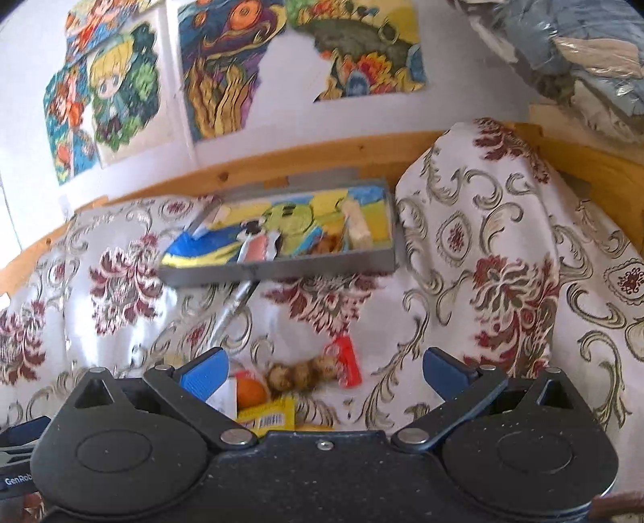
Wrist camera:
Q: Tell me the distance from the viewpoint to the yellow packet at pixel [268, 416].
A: 256 millimetres.
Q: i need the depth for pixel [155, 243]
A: 456 millimetres.
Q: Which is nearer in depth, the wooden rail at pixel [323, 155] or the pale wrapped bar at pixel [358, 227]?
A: The pale wrapped bar.
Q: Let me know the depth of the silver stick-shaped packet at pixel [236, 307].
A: 376 millimetres.
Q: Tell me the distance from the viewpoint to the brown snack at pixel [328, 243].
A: 399 millimetres.
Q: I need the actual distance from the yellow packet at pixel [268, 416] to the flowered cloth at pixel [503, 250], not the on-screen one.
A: 280 millimetres.
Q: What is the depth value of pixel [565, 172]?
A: 369 millimetres.
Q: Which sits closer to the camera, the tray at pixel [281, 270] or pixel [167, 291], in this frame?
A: The tray at pixel [281, 270].
